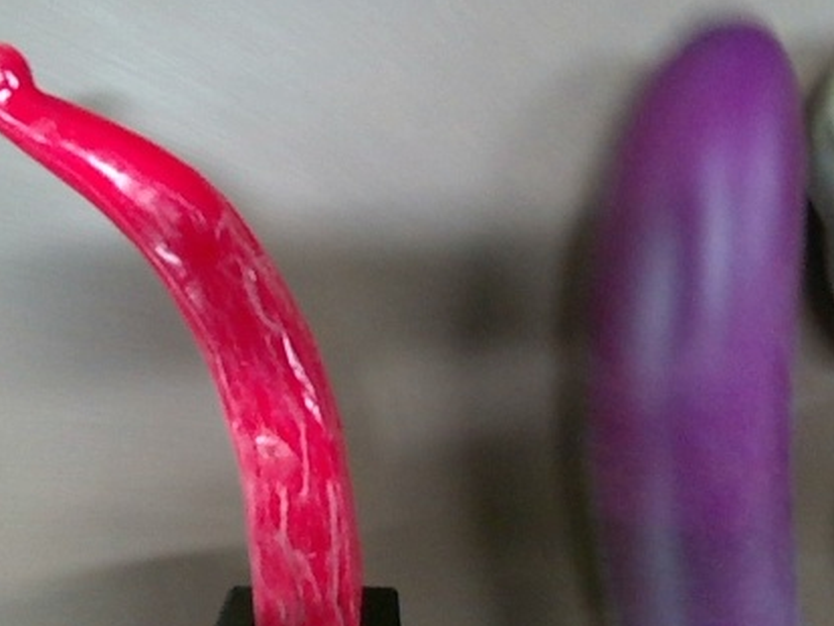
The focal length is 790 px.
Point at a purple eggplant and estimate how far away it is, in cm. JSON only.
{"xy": [697, 279], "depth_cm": 14.1}
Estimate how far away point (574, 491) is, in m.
0.183
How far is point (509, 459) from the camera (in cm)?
18.0
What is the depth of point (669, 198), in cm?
14.2
